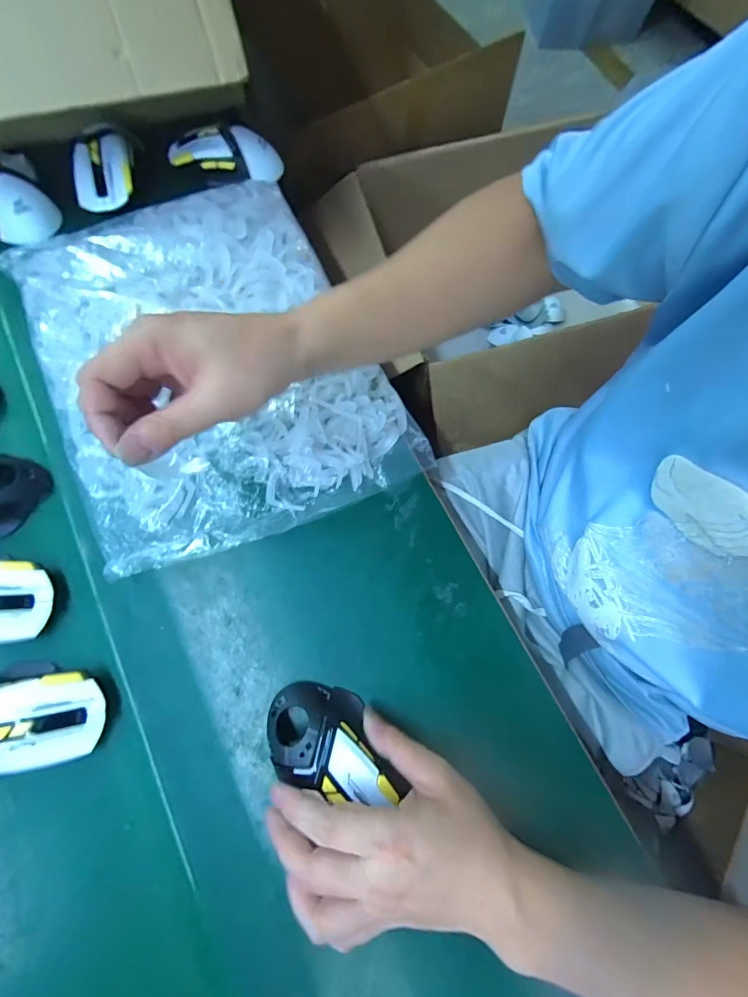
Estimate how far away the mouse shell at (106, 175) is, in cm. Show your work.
Opposite edges: (102, 126), (102, 214)
Physical size: about 9.7 cm
Apparent size = 214 - 126 = 88 px
Focal length: about 410 px
Distance from the camera = focal length * physical size / apparent size = 410 * 9.7 / 88 = 45.2 cm
